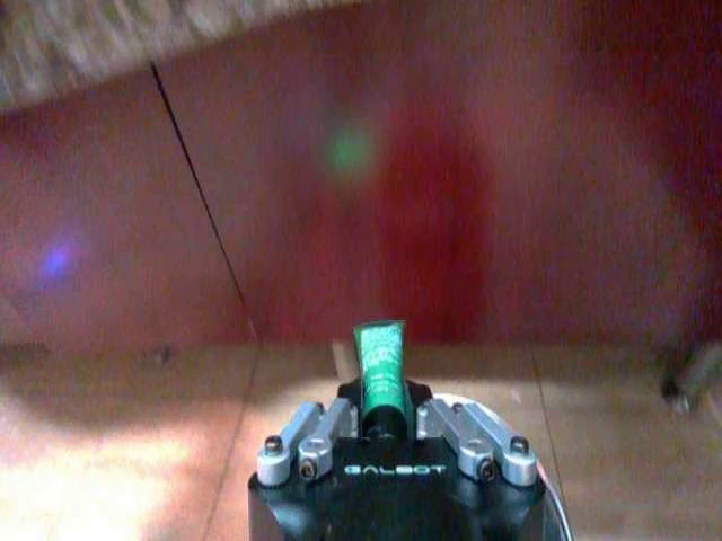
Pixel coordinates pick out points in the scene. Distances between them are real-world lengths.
Between the spot at pixel (94, 363) and the spot at pixel (667, 457), the distance is 126 centimetres.
Relative to the camera, the spot at pixel (635, 249) sits at a depth of 44 centimetres.
The picture puts the spot at pixel (164, 166) at a depth of 45 centimetres.
The camera depth at the spot at pixel (522, 63) is 34 centimetres.
The spot at pixel (667, 457) is at a depth of 62 centimetres.
